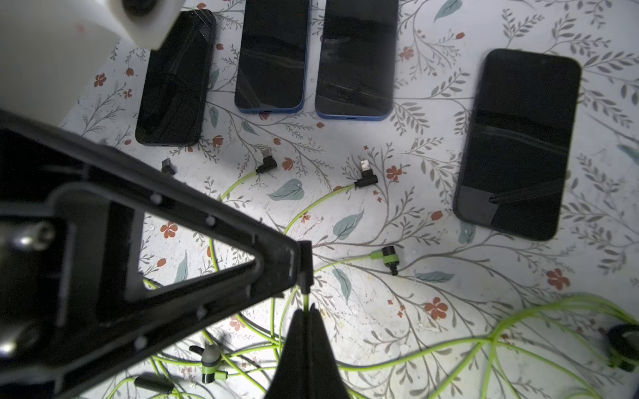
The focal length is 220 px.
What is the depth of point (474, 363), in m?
0.165
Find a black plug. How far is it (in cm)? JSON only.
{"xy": [369, 179], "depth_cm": 19.4}
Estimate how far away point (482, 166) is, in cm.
18.4
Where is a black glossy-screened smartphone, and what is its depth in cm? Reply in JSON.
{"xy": [271, 64], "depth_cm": 22.6}
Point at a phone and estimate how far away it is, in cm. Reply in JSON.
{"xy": [511, 179], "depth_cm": 17.9}
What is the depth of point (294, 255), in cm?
7.8
